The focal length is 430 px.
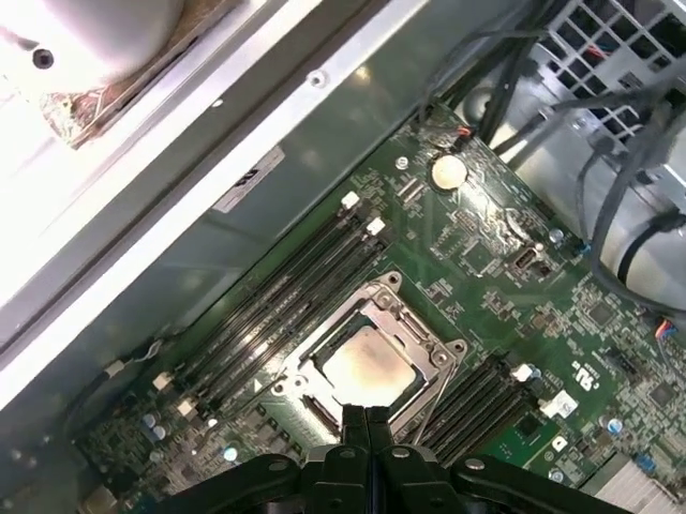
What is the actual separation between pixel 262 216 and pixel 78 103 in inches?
7.03

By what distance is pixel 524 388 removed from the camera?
0.235m

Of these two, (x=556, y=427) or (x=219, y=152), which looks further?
(x=556, y=427)

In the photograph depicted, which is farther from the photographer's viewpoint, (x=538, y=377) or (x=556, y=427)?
(x=538, y=377)

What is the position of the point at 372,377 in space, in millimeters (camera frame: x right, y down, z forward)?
(18, 66, 242)

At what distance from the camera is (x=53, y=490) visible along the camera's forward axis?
0.632 feet

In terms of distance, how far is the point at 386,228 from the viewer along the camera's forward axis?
0.249 m

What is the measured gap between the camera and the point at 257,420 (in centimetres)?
24.5

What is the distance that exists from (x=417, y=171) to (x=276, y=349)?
0.443 feet

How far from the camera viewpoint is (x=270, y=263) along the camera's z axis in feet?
0.833

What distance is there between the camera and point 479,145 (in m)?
0.254

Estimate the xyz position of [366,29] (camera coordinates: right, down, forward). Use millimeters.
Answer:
(6, -59, 106)

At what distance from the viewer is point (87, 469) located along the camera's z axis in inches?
9.56

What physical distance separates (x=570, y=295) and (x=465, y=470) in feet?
0.590

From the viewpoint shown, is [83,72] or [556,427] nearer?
[556,427]

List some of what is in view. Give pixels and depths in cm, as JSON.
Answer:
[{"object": "silvery cpu cover", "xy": [420, 335], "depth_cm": 24.5}]

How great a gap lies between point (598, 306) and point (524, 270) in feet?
0.159

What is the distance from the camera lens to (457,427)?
0.245 meters
